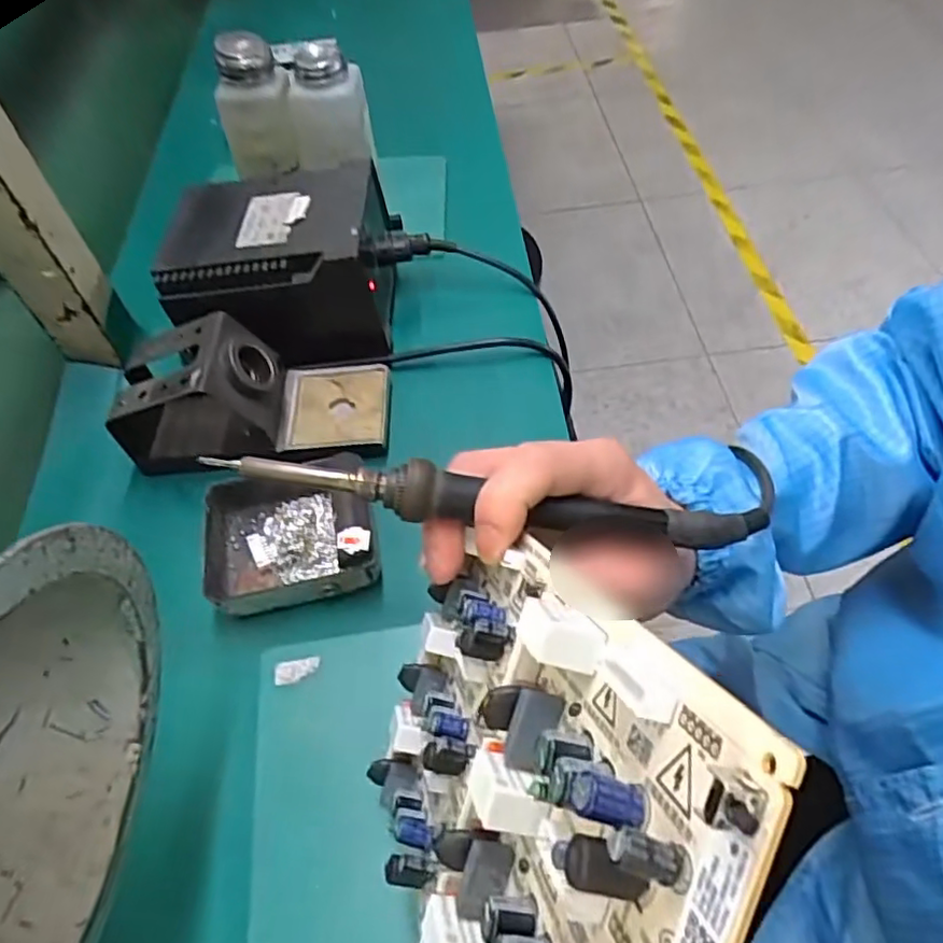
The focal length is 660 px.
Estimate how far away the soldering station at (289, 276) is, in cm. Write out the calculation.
Opposite edges: (150, 271), (395, 271)
Physical size across the view ≈ 17.6 cm
Size in the image = 395 - 150 = 245 px
Depth = focal length × physical size / size in the image = 660 × 17.6 / 245 = 47.4 cm
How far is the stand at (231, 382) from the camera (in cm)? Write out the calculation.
Opposite edges: (107, 414), (390, 386)
Physical size across the view ≈ 18.1 cm
Size in the image = √((390 - 107)² + (414 - 386)²) = 284 px
Depth = focal length × physical size / size in the image = 660 × 18.1 / 284 = 42.1 cm
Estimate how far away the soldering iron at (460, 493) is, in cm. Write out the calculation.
Opposite edges: (205, 466), (753, 455)
Physical size across the view ≈ 19.7 cm
Size in the image = √((753 - 205)² + (466 - 455)²) = 548 px
Depth = focal length × physical size / size in the image = 660 × 19.7 / 548 = 23.7 cm
